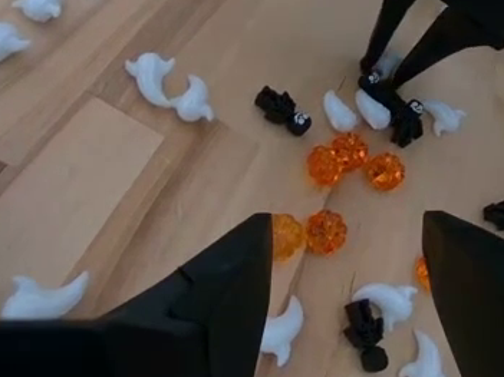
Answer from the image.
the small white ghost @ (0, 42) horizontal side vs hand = Left.
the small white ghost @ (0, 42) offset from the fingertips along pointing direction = 5.0 inches.
